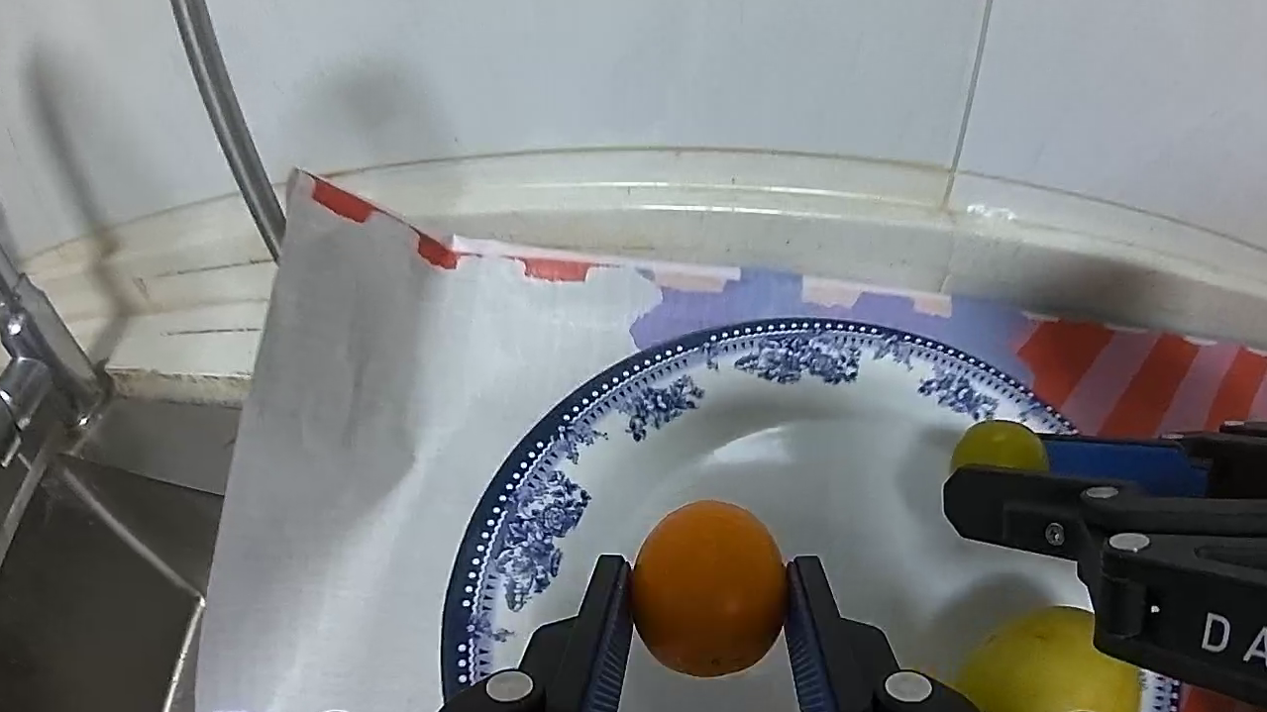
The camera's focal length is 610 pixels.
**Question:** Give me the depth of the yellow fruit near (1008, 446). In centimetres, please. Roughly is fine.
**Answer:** 15

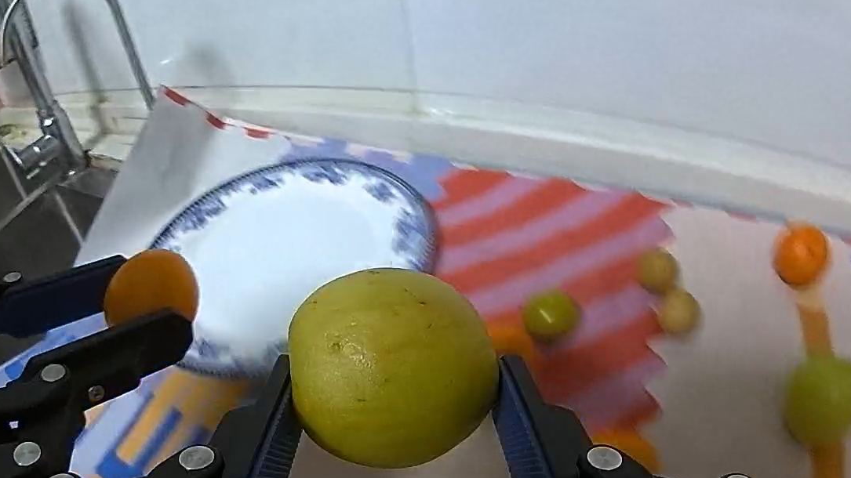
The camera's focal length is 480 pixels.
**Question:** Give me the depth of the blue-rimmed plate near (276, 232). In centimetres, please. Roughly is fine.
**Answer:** 36

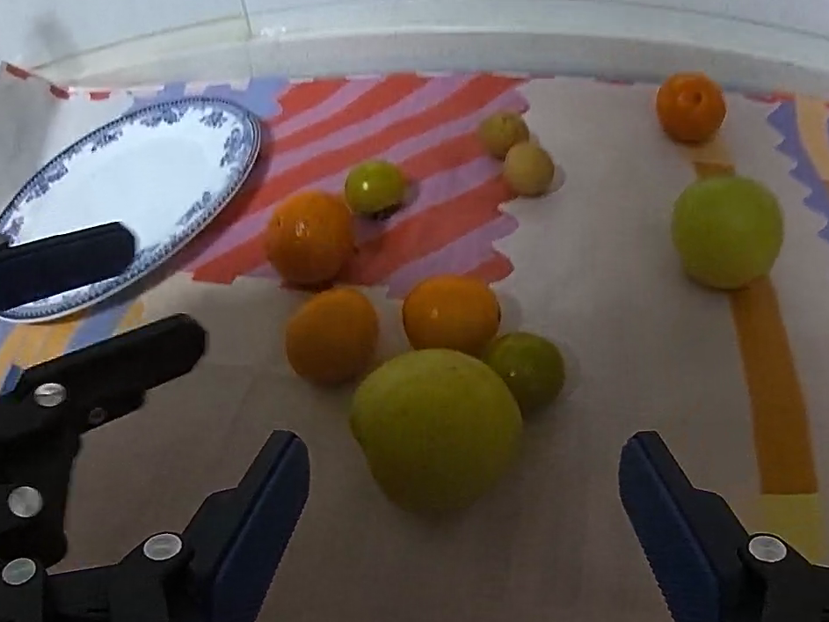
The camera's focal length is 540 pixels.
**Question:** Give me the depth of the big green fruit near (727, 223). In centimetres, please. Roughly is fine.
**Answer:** 20

